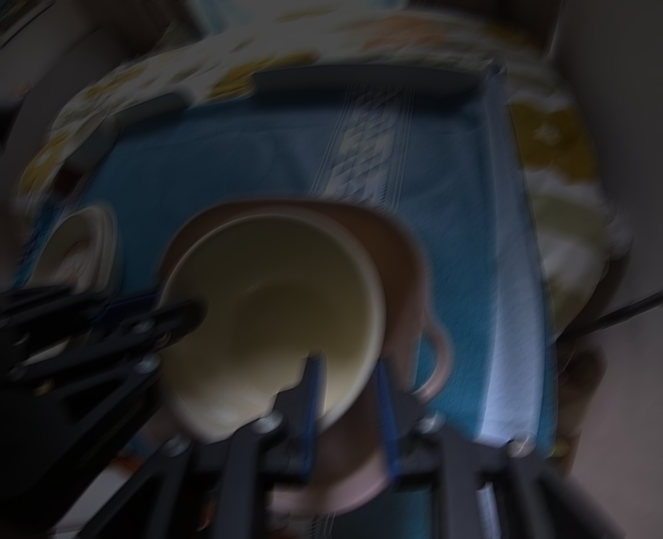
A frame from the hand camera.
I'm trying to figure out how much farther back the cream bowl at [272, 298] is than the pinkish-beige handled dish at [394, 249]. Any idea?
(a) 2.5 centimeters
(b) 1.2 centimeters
a
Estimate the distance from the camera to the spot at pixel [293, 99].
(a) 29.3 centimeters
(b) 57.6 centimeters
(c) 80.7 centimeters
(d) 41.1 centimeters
a
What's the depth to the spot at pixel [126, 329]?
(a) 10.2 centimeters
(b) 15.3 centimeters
a
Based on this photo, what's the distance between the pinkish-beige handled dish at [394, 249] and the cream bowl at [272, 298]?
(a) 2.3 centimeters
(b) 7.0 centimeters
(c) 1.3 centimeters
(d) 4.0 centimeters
b
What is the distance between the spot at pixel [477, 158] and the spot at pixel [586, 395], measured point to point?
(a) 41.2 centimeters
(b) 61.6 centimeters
b
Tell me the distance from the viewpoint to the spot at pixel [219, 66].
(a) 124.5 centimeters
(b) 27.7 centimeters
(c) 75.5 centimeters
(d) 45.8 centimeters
c
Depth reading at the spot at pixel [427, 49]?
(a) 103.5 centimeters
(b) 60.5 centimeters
b
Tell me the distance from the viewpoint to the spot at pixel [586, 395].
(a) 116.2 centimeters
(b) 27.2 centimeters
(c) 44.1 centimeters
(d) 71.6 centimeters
c
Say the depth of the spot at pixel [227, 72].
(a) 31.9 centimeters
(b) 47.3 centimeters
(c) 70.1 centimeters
c
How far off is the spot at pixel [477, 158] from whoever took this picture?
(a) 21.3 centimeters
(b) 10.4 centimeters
a
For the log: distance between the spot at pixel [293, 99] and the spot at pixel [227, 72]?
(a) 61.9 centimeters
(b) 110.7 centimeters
a
